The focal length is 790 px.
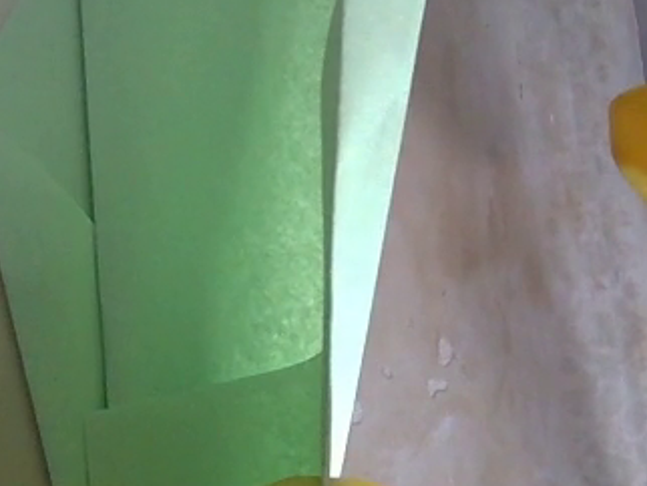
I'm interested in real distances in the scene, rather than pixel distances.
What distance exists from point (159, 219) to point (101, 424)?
29 mm

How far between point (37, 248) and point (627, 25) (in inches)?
19.88

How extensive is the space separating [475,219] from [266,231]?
0.356 ft

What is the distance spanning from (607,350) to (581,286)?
44 mm

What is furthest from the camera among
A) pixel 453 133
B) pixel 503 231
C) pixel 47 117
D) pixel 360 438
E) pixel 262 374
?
pixel 503 231

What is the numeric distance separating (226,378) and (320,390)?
16 mm

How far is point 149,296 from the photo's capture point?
0.10 m

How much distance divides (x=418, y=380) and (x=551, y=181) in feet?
0.48

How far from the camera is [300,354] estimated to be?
0.396 feet

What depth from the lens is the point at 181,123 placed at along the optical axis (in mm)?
114

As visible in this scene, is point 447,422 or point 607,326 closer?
point 447,422

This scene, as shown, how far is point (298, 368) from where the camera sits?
12.0 centimetres

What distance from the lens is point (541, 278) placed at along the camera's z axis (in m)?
0.27

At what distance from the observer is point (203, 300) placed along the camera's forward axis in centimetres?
11.2

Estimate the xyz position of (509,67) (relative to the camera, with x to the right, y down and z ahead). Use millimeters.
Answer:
(62, -59, 265)

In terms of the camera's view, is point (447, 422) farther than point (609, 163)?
No

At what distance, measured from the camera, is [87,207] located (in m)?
0.10

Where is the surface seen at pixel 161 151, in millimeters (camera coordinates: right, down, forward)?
(-22, -13, 110)

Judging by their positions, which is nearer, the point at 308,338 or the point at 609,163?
the point at 308,338

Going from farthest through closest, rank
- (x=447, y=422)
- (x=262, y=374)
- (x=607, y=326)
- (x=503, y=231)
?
(x=607, y=326) → (x=503, y=231) → (x=447, y=422) → (x=262, y=374)

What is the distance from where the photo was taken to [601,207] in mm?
367

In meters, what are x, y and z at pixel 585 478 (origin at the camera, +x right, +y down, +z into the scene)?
(0.095, 0.086, 0.288)

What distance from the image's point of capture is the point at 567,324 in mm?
291
